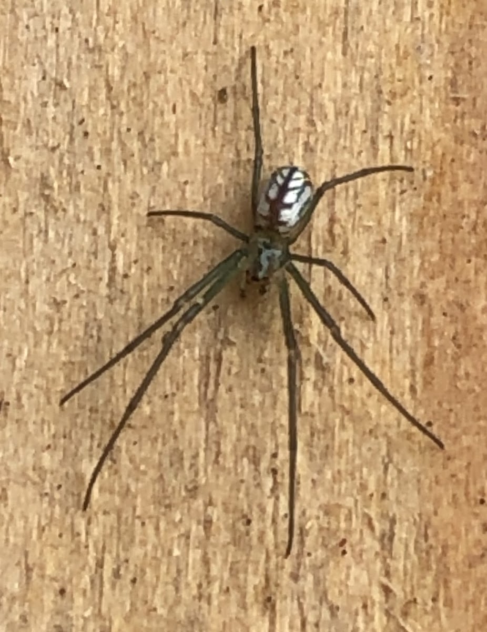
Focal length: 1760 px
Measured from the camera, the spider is 4.2 in away.
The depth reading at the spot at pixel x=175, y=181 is 4.3 in.
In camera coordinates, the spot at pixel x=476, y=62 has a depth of 4.4 in.
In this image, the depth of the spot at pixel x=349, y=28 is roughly 4.4 in.
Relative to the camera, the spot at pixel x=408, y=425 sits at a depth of 4.3 in.
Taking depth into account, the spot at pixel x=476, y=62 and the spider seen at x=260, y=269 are 0.8 in apart.
